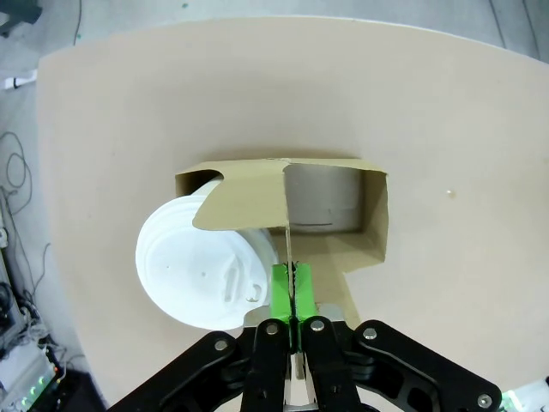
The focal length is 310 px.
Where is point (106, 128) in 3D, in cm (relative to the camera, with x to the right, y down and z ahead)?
(-20.6, -10.1, 33.6)

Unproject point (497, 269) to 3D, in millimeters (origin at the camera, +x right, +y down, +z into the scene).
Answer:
(318, 85, 359)

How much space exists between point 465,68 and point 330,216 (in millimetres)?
252

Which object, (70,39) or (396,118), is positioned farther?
(70,39)

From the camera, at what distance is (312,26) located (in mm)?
301

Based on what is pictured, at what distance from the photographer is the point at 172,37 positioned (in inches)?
12.13

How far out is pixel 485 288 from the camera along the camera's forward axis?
36.6 centimetres

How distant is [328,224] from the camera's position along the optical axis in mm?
352

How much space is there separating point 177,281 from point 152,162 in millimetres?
201

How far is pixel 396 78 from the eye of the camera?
311mm

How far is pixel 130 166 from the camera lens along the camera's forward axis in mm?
346

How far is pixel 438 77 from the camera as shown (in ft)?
1.01

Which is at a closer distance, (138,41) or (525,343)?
(138,41)

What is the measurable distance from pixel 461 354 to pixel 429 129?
350 mm

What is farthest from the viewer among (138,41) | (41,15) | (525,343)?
(41,15)

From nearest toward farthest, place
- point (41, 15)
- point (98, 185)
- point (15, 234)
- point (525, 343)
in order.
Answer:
point (98, 185), point (525, 343), point (41, 15), point (15, 234)

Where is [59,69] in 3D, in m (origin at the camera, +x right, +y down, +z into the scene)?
(-0.290, -0.191, 0.317)

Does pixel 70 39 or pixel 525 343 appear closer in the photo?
pixel 525 343

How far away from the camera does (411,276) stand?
365mm

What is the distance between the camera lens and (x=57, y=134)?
33.9 cm

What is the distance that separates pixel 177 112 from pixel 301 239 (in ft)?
0.67

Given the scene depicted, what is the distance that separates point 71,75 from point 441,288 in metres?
0.57

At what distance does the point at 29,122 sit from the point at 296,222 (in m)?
1.76
